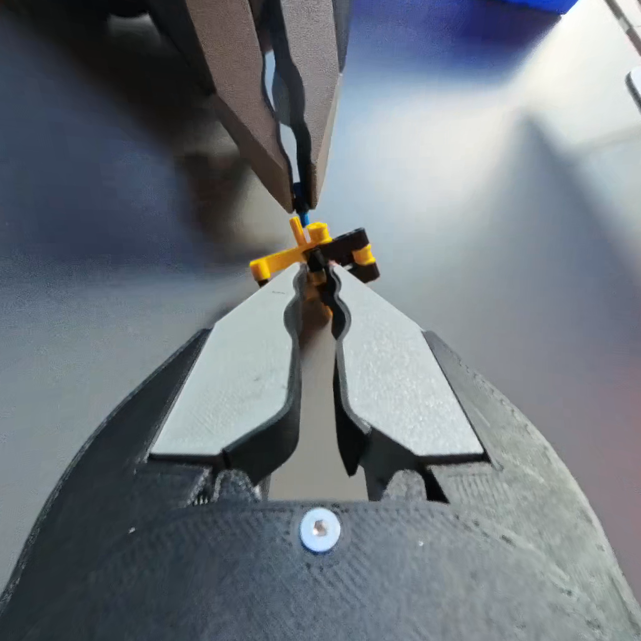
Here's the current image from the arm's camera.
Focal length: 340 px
depth of pixel (17, 503)
Options: 5.7 cm | 13.1 cm | 8.6 cm
13.1 cm
What's the depth of pixel (132, 466) in this frame?
Options: 6.3 cm | 11.8 cm | 40.9 cm | 22.0 cm
6.3 cm
If you stretched a string from pixel (335, 267) straight to pixel (284, 298), how long would it be?
Options: 3.0 cm | 4.4 cm | 6.6 cm
3.0 cm
Estimate depth: pixel (335, 267).
Options: 12.8 cm | 4.4 cm | 7.6 cm
12.8 cm
What's the z-distance of pixel (3, 91) from the camera?
Options: 17.4 cm | 11.7 cm
17.4 cm
Straight-line distance, pixel (279, 584) to pixel (17, 503)?
Options: 14.1 cm | 7.5 cm
14.1 cm
What's the distance to pixel (284, 298) from the camera position?
Options: 10.8 cm | 5.4 cm
10.8 cm
Along the viewing direction, how far away is pixel (279, 584)?
Options: 9.5 cm | 4.7 cm
4.7 cm
